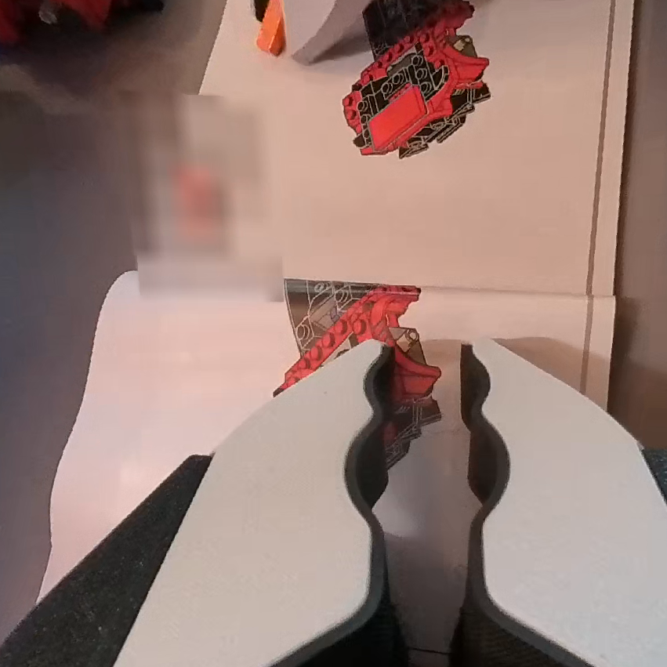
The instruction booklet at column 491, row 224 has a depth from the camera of one hundred sixty-three millimetres.
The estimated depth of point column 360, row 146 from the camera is one hundred eighty-six millimetres.
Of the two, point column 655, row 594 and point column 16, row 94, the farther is point column 16, row 94.
